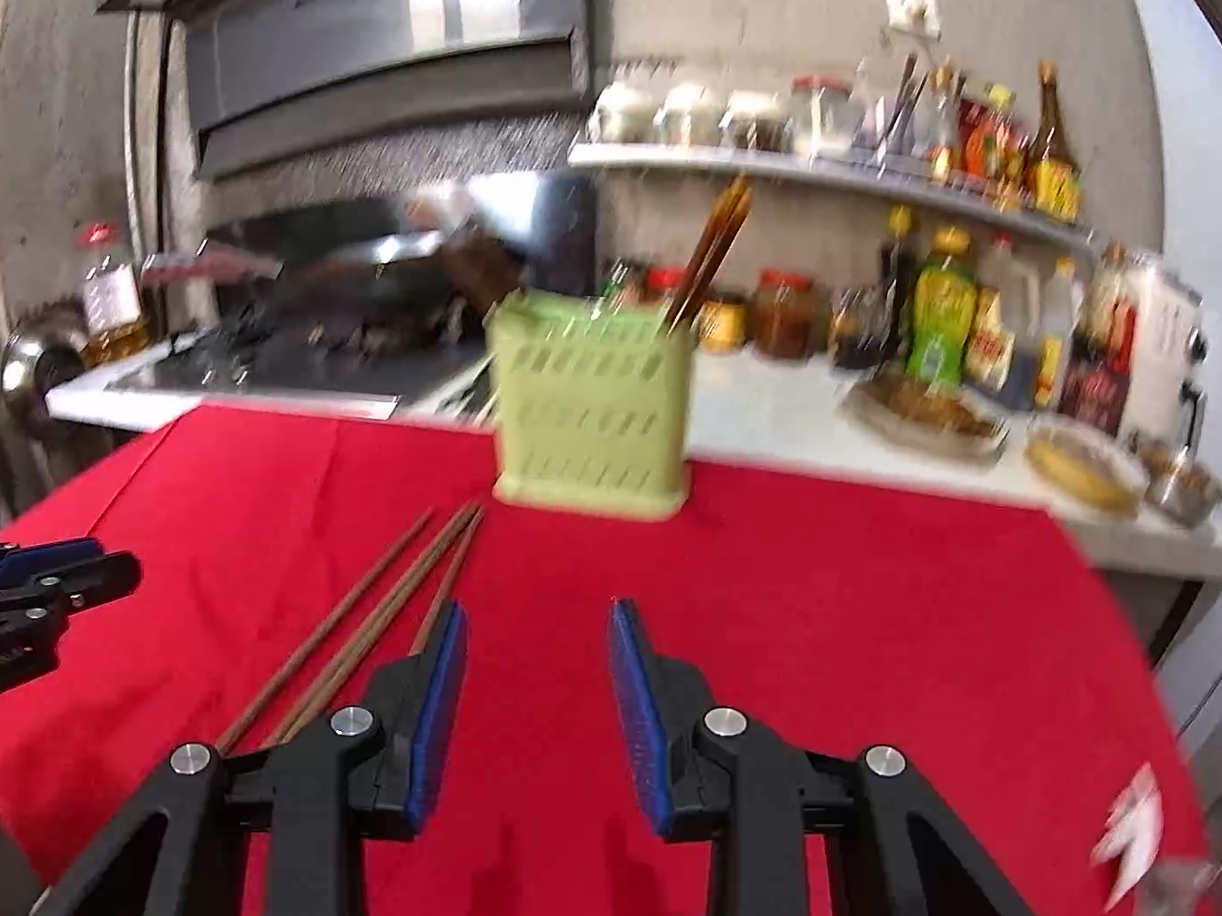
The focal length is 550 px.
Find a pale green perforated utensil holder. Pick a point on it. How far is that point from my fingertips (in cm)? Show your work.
Where the fingertips would meet: at (538, 632), depth ≈ 12.9 cm
Pale green perforated utensil holder: at (594, 390), depth ≈ 35.3 cm
Ahead = object depth − fingertip depth = 35.3 − 12.9 = 22.4 cm
Right of the fingertips ≈ 3.8 cm
Down from the fingertips ≈ -9.7 cm
Straight-line distance = √(ahead² + right² + down²) = √(22.4² + 3.8² + (-9.7)²) = 24.7 cm
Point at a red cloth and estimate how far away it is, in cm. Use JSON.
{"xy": [953, 633], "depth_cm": 25.0}
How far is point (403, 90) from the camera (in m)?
0.738
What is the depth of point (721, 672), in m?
0.254
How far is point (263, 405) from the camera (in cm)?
61.0
